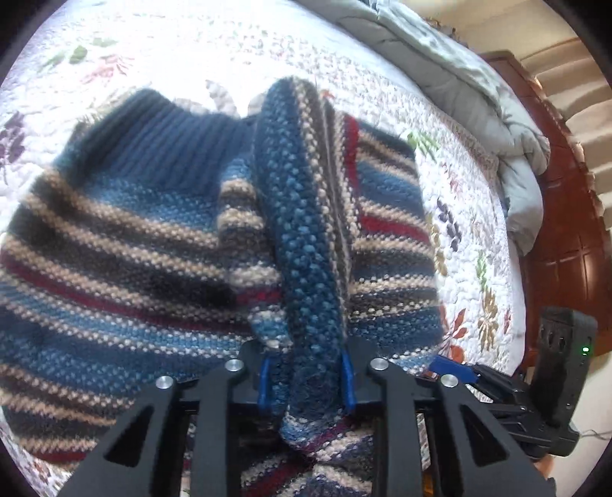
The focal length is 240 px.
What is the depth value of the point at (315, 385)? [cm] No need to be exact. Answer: That's 9 cm.
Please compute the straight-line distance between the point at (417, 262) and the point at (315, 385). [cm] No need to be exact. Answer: roughly 10 cm
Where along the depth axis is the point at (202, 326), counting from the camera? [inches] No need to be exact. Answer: It's roughly 5 in from the lens.
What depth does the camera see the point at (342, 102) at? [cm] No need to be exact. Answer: 28 cm.
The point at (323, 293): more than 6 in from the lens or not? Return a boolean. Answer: false
